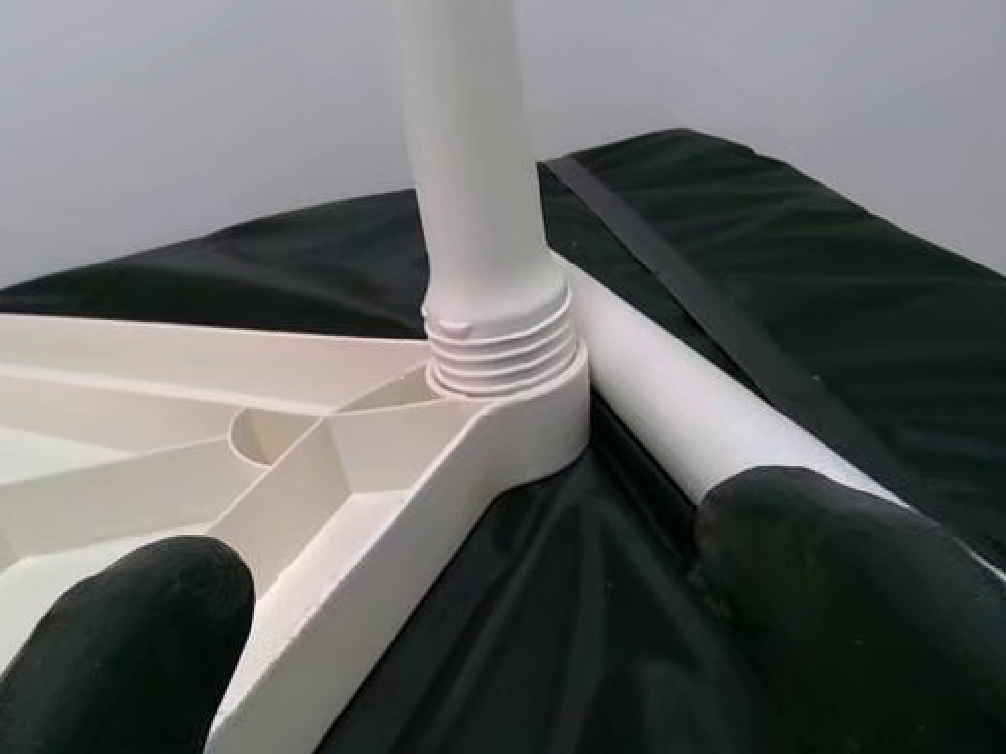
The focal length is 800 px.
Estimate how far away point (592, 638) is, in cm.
17.6
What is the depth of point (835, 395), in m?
0.255
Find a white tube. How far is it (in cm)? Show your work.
Pixel: (498, 324)
Edges: (419, 201), (537, 187)
Apparent size = sqrt((537 - 419)^2 + (201 - 187)^2) = 119 px
Actual size: about 3.0 cm
Depth = focal length * actual size / apparent size = 800 * 3.0 / 119 = 20.2 cm
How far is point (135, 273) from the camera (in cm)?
46.8
